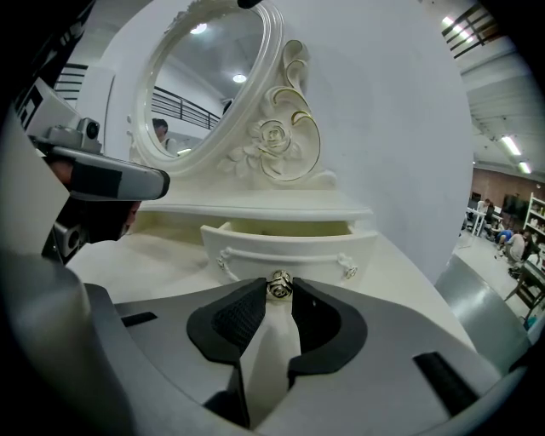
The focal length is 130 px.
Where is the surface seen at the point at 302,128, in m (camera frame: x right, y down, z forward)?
(0.046, -0.152, 0.193)

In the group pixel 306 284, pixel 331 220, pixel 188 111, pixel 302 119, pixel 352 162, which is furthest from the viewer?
pixel 188 111

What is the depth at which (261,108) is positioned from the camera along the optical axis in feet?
0.634

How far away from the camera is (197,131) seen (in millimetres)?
2834

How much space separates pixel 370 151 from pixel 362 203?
104mm

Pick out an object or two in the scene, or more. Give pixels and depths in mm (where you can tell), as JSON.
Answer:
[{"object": "small rose-shaped knob", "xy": [279, 285]}, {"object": "rose", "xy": [274, 136], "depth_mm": 195}, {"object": "drawer", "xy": [289, 243], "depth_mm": 108}]

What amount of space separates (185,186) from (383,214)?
0.474 metres

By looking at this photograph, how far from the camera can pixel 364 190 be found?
0.226 m

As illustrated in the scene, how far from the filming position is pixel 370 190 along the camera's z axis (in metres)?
0.223

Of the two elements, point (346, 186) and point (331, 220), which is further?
point (346, 186)

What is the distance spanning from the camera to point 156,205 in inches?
6.94

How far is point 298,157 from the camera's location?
8.32 inches

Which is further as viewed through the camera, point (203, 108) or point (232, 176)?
point (203, 108)

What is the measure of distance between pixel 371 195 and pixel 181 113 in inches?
162.95

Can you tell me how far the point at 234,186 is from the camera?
0.261m

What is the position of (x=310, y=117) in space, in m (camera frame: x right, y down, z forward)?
(0.058, -0.169, 0.182)

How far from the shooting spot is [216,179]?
0.866 feet

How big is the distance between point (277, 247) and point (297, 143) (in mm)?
181
